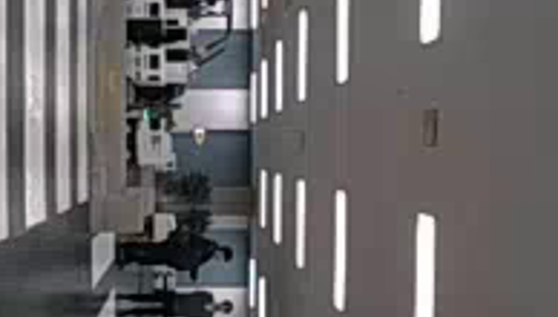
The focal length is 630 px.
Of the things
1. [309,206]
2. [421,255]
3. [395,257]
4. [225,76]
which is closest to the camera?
[421,255]

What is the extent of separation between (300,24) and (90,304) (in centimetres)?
497.1

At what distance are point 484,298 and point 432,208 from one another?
0.876m

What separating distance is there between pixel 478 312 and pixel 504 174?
0.817 metres

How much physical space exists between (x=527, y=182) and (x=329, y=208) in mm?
4219

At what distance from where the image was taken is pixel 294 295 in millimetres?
9337

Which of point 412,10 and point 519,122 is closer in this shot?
point 519,122

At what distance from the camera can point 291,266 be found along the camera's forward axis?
31.416 ft

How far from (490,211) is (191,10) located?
7.989m

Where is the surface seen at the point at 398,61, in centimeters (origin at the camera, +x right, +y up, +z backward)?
(91.1, 75.4, -511.6)

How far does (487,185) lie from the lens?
3.592m

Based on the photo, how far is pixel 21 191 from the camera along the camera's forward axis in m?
3.825

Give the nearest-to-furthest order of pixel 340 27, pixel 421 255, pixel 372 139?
1. pixel 421 255
2. pixel 372 139
3. pixel 340 27

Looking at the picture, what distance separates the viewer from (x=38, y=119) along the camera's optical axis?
421.4 cm

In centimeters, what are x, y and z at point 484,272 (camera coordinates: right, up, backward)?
(111.2, -63.0, -361.6)

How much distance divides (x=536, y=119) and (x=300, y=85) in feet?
20.183

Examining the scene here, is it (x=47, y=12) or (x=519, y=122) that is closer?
(x=519, y=122)

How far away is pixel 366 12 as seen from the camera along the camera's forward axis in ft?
19.659

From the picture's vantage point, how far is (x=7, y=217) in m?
3.494

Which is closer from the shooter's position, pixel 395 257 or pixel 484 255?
pixel 484 255

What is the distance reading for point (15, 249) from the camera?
12.062 feet

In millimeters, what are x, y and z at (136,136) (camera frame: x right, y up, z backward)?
(-2124, 319, -9100)

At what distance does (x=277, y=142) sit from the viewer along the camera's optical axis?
11.193 metres
